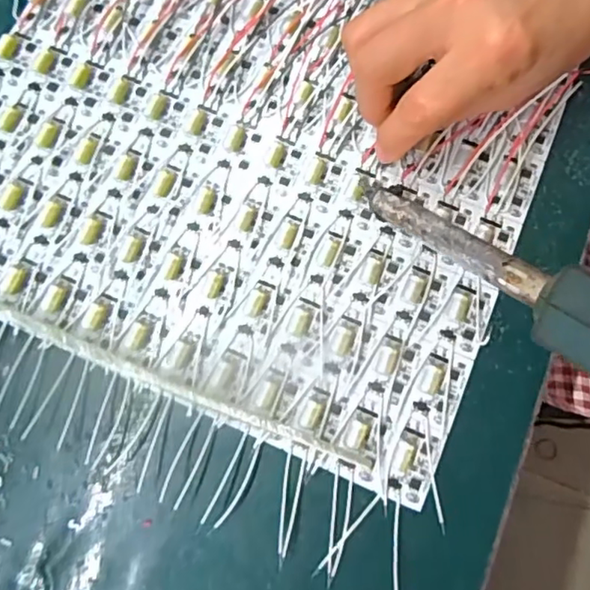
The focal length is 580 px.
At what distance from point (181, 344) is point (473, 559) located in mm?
162

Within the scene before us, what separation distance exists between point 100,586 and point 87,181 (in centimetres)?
18.3

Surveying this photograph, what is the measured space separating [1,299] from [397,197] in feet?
0.66

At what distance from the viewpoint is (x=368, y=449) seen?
282 millimetres

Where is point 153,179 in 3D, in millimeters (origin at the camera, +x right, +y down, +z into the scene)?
(-69, -61, 301)

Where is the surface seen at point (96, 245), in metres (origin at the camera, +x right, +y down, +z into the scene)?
(-0.095, -0.028, 0.305)

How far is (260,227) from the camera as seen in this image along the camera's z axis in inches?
11.56

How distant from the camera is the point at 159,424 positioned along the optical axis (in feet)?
0.97

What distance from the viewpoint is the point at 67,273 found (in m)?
0.31

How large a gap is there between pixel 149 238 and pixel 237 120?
0.07 meters

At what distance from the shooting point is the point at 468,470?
10.95 inches

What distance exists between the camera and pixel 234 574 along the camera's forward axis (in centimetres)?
28.9

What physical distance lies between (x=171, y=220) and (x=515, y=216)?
0.562ft

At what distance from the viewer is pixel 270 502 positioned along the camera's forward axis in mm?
287

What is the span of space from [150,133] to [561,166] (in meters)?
0.21

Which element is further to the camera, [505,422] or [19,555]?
[19,555]

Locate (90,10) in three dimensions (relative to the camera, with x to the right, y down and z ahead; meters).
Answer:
(-0.110, -0.157, 0.311)

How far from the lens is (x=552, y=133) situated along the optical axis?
0.27 meters

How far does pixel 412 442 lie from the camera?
27.9 centimetres
